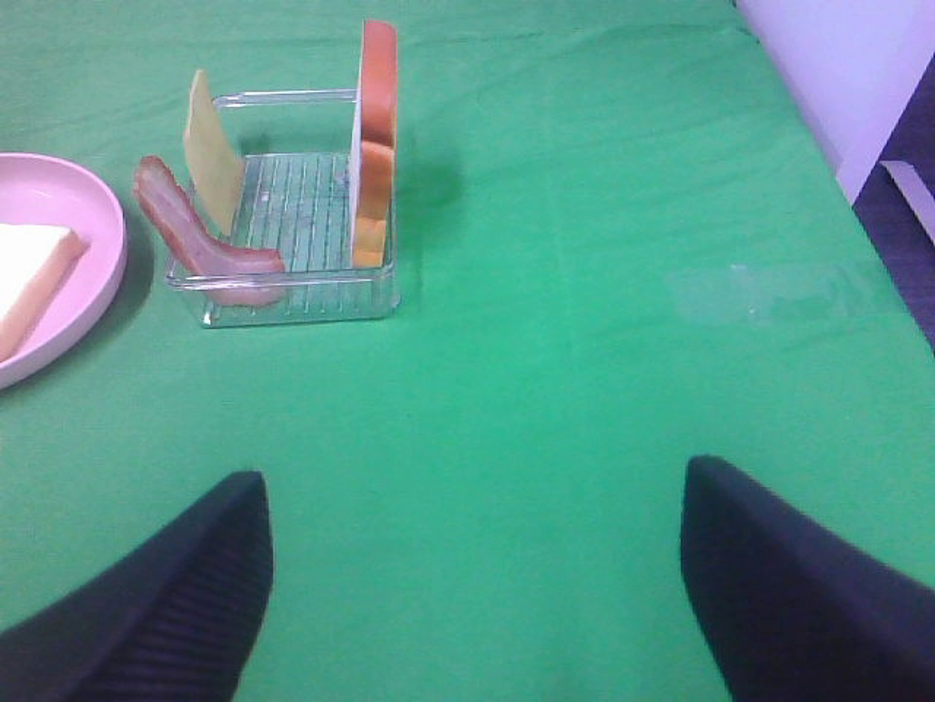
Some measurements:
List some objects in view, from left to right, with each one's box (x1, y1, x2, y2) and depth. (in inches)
- pink plate: [0, 154, 126, 388]; 20.6 in
- wire dish rack: [165, 89, 400, 328]; 21.1 in

